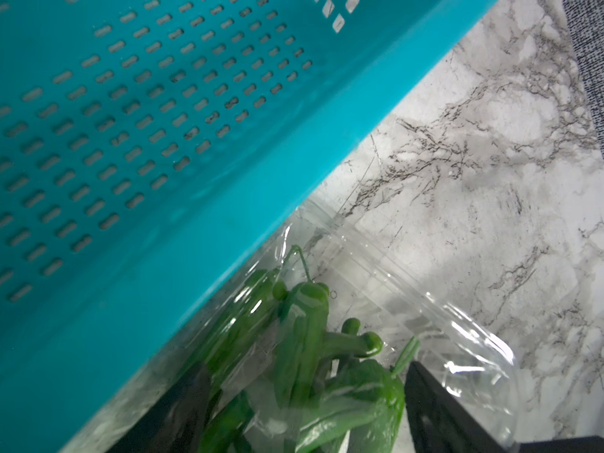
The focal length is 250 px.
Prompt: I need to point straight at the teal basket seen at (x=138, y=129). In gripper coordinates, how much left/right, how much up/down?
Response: 8.3 cm to the left and 7.2 cm up

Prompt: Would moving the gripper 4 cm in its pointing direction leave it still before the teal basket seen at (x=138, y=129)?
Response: Yes

